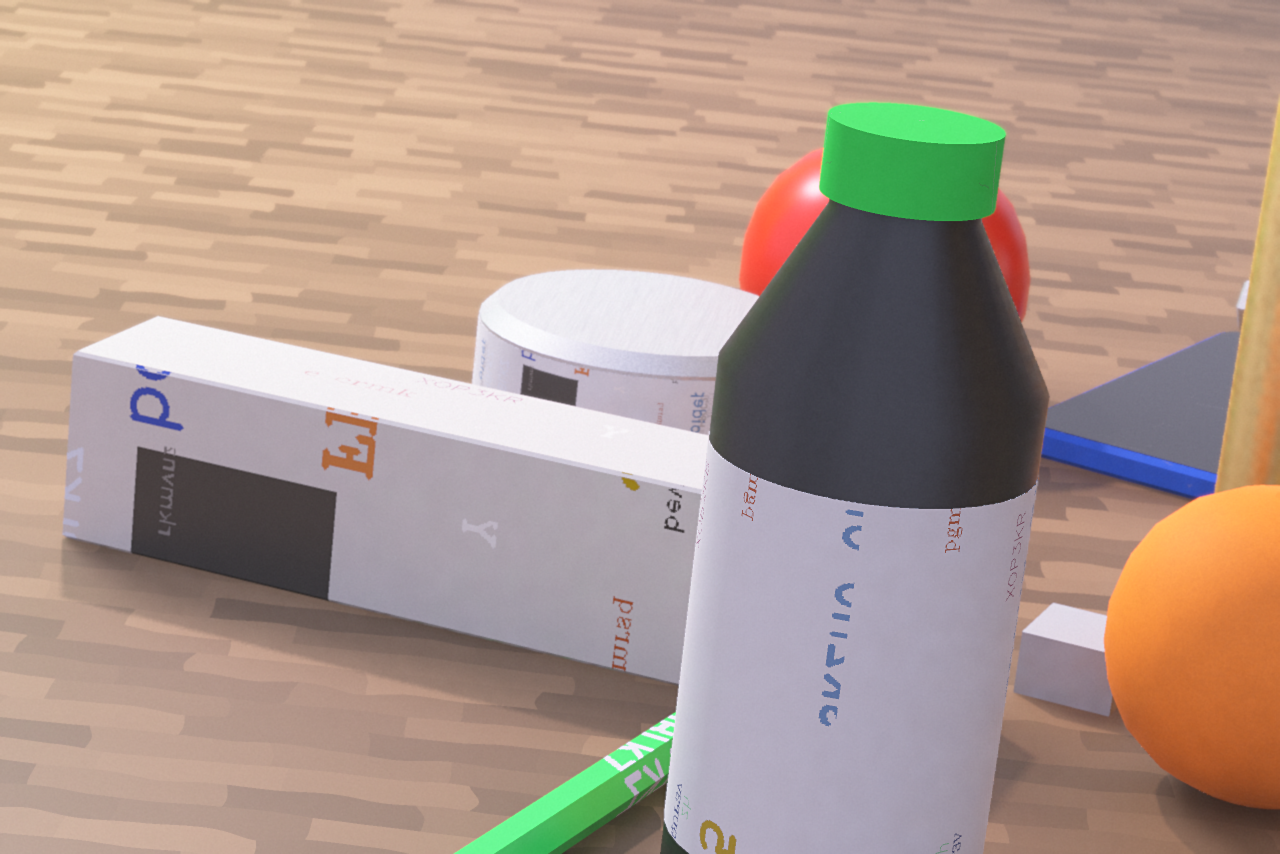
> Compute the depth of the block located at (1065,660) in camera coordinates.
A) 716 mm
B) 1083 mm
A)
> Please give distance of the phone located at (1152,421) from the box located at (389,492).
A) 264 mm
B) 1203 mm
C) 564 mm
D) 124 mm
A)
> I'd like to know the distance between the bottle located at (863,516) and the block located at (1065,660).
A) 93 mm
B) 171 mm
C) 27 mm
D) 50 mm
B)
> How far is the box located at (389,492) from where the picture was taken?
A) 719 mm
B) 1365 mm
A)
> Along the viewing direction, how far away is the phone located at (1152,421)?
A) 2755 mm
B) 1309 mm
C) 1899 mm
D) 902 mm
D)
